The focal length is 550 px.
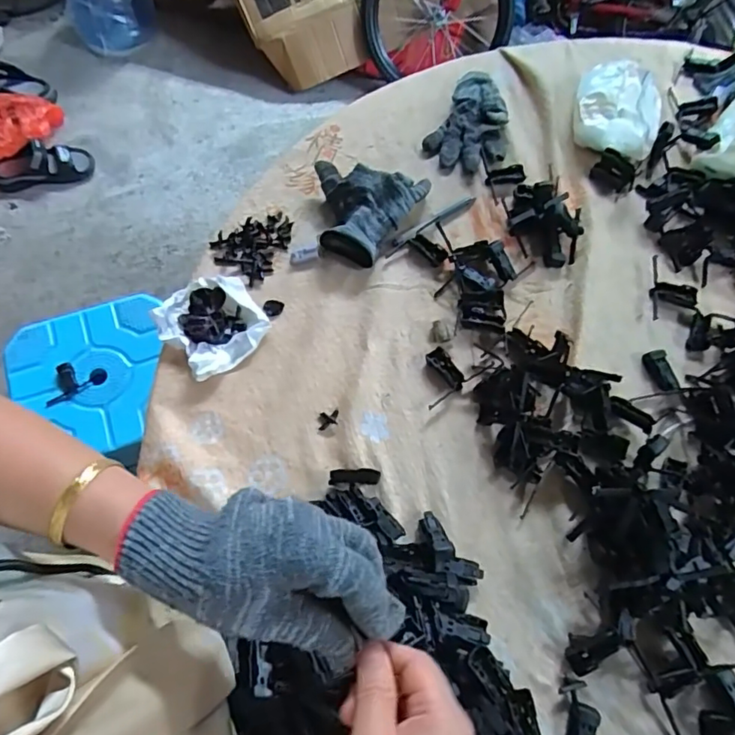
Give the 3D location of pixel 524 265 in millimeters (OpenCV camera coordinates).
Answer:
(181, -117, 632)

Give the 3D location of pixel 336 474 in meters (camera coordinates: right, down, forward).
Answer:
(-0.029, 0.099, 0.504)

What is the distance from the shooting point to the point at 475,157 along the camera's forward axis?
69.0 centimetres

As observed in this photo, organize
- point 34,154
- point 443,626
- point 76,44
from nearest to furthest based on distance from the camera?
point 443,626
point 34,154
point 76,44

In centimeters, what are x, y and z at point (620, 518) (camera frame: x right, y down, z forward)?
(21.4, 12.8, 46.3)

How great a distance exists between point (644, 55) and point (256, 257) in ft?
2.18

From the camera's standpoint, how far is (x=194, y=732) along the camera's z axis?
1.009ft

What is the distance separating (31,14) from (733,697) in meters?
2.87

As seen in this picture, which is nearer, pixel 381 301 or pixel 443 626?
pixel 443 626

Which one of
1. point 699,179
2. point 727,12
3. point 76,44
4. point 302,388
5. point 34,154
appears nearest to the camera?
point 302,388

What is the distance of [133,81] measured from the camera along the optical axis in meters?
2.00

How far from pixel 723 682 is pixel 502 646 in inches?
7.13

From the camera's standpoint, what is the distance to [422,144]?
2.318 feet

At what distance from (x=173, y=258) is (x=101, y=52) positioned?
1.09 m

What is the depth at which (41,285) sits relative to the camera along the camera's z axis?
1.58 metres

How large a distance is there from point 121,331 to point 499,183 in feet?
2.07

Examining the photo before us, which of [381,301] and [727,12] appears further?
[727,12]

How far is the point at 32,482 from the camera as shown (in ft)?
1.02

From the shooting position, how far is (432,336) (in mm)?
584

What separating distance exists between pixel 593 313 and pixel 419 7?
171.3 cm

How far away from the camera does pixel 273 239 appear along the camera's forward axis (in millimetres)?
636

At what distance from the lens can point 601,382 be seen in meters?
0.52

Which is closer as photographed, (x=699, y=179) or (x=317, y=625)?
(x=317, y=625)
